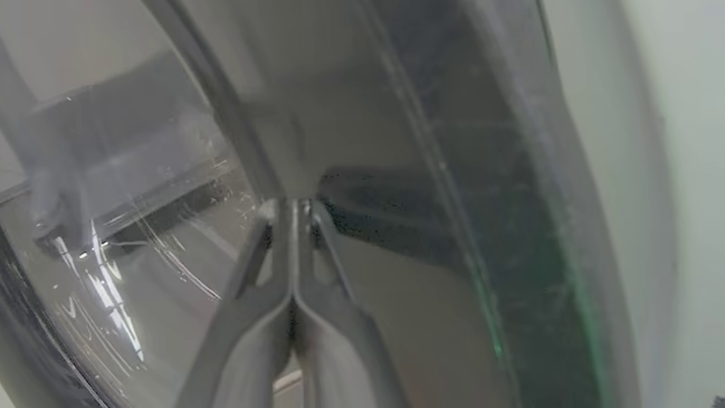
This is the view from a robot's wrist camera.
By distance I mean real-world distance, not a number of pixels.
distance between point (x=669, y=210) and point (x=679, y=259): 0.5 inches.
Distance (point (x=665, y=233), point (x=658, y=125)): 1.0 inches.
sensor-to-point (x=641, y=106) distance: 4.8 inches.
